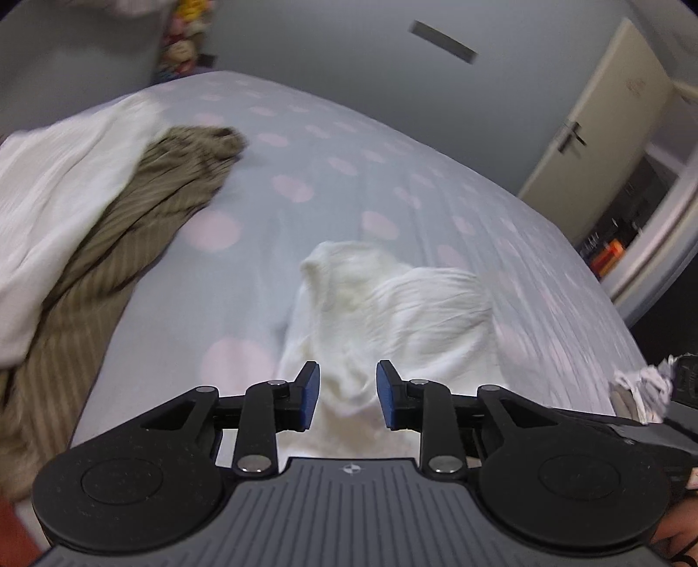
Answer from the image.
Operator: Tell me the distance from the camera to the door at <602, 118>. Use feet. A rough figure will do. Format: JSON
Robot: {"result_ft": 5}
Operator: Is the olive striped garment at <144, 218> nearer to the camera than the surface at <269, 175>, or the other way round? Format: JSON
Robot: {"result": "olive striped garment at <144, 218>"}
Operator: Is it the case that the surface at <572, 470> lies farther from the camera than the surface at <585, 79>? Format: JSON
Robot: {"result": false}
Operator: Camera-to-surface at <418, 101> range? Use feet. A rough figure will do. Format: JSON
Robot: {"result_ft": 6}
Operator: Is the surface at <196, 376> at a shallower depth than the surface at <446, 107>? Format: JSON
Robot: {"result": true}
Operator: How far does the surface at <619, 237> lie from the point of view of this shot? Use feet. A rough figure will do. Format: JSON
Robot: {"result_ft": 11}
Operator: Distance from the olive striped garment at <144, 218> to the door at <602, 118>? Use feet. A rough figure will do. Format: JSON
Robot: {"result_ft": 8}
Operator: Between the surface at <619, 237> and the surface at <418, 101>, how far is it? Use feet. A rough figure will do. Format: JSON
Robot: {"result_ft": 12}
